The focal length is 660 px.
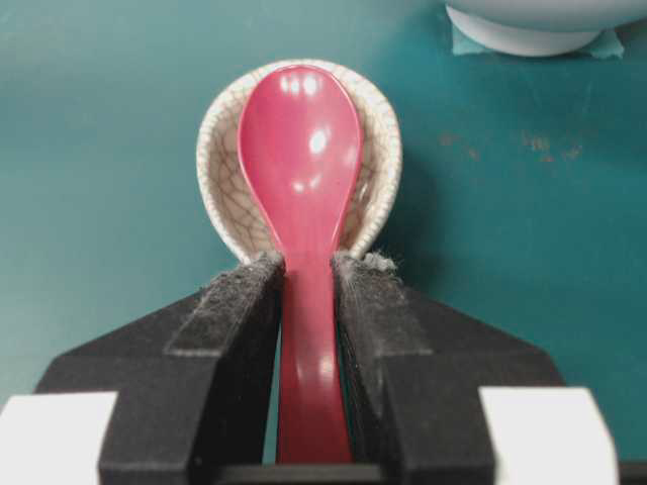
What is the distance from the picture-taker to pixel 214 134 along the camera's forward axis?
0.20 meters

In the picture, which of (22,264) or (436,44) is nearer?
(22,264)

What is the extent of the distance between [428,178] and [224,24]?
0.12 metres

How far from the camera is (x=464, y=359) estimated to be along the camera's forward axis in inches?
3.43

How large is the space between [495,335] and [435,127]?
0.483ft

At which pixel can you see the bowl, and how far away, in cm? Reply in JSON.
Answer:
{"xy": [526, 25], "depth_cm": 21.5}

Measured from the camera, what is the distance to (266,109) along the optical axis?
0.20 meters

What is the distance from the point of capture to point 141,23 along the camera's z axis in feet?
0.91

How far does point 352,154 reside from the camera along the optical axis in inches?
7.33

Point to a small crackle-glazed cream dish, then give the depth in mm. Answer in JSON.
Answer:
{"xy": [215, 161], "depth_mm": 198}

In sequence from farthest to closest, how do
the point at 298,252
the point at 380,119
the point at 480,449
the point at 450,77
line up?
the point at 450,77
the point at 380,119
the point at 298,252
the point at 480,449

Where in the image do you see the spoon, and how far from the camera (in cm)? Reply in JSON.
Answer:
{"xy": [300, 171], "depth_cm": 18.8}

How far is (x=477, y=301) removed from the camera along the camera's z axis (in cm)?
19.0

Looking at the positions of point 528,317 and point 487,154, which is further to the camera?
point 487,154

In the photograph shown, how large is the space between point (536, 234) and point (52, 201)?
158mm

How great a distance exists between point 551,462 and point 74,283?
0.16 m

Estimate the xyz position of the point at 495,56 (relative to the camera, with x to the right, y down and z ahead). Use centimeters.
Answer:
(6.8, -7.5, 25.3)

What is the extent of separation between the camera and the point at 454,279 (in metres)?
0.20

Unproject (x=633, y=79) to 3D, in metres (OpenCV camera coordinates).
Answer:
(0.116, -0.064, 0.242)

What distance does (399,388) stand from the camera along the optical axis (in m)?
0.08
